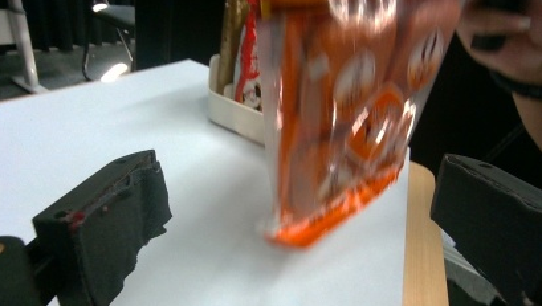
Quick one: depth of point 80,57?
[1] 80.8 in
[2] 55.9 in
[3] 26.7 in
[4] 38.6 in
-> [1] 80.8 in
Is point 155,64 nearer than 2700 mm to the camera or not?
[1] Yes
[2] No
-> [1] Yes
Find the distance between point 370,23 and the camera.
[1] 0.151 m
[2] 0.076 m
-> [1] 0.151 m
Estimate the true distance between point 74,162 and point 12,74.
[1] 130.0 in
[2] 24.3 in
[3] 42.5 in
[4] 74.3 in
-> [4] 74.3 in
